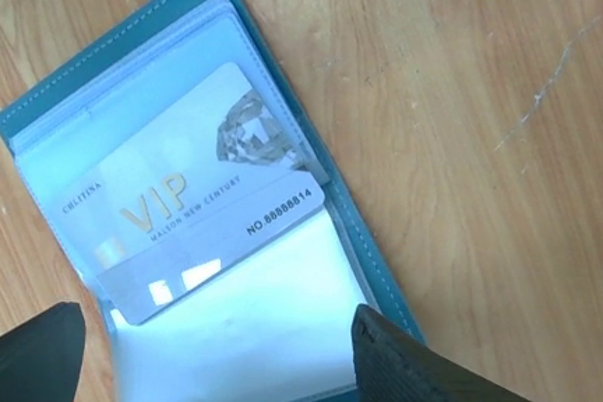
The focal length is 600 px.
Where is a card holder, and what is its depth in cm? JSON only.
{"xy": [189, 39], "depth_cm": 19.1}
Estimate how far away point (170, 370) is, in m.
0.209
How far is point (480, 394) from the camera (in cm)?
9.0
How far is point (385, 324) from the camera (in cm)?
12.7
